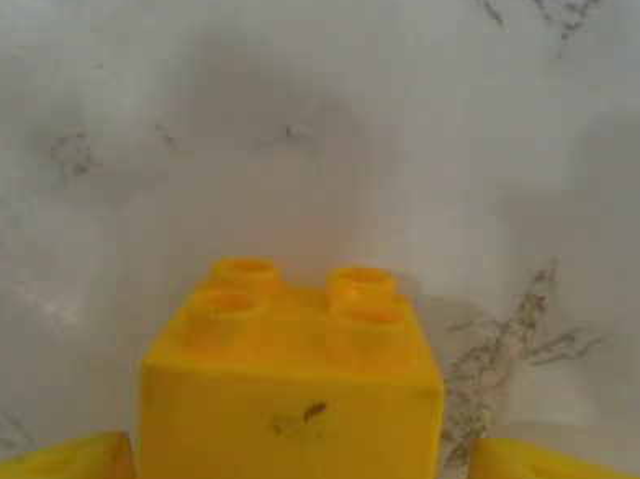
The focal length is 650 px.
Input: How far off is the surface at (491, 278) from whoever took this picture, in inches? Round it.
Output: 4 in.
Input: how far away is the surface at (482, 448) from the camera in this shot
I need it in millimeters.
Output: 88 mm.
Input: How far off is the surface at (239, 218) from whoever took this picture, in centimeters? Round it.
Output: 9 cm.
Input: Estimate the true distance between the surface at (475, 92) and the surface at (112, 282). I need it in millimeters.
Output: 60 mm.
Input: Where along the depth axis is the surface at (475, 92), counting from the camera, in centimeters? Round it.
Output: 9 cm.
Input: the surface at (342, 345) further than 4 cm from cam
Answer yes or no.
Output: Yes.
